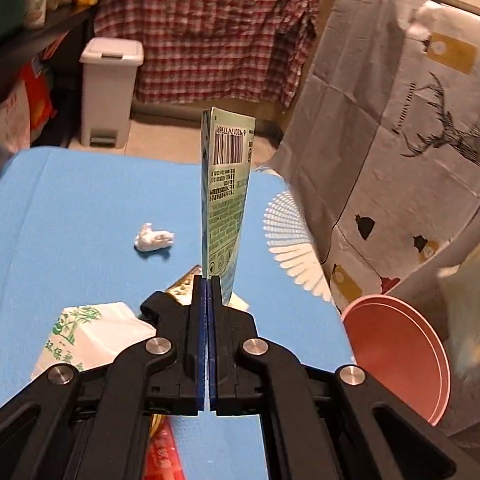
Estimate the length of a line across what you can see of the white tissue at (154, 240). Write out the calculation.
Real size ~ 3.7 cm
Edge pixels: (137, 233), (167, 247)
Size in pixels = sqrt((167 - 137)**2 + (247 - 233)**2) = 33 px
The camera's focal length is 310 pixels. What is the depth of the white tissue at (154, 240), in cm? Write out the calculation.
Distance = focal length * real size / size in pixels = 310 * 3.7 / 33 = 34.8 cm
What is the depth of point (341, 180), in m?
0.79
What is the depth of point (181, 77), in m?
1.09
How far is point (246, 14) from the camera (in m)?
0.96
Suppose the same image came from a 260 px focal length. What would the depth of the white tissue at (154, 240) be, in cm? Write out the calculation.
Distance = focal length * real size / size in pixels = 260 * 3.7 / 33 = 29.2 cm
